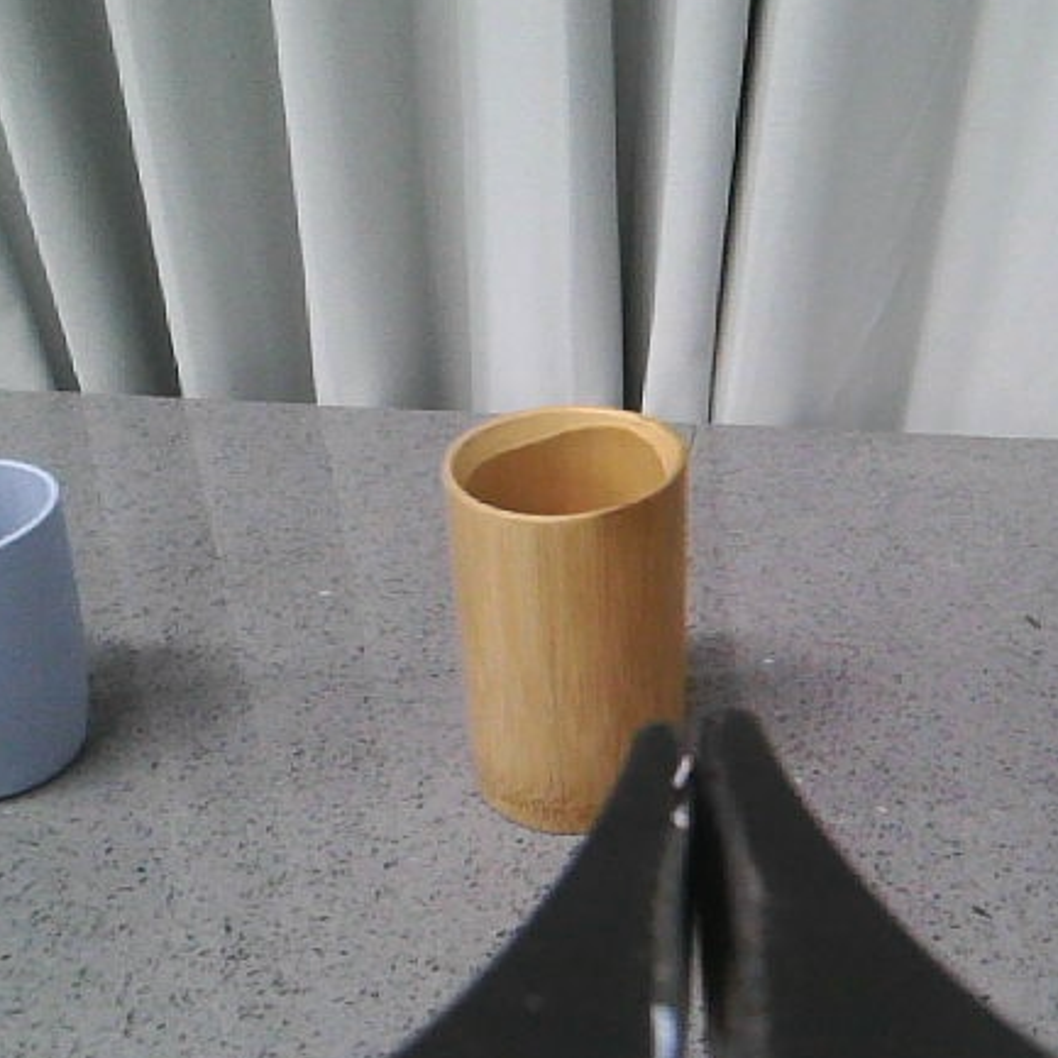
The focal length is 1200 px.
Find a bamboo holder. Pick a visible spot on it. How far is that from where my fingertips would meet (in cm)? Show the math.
Where the fingertips would meet: pixel (719, 810), depth: about 11.7 cm
Bamboo holder: pixel (563, 494), depth: about 44.1 cm
Ahead = object depth - fingertip depth = 44.1 - 11.7 = 32.4 cm
Right of the fingertips: about -4.9 cm
Down from the fingertips: about -2.7 cm
Total distance = sqrt(ahead^2 + right^2 + down^2) = sqrt(32.4^2 + (-4.9)^2 + (-2.7)^2) = 32.9 cm
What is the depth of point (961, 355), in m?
0.727
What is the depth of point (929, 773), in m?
0.452
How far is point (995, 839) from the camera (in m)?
0.422
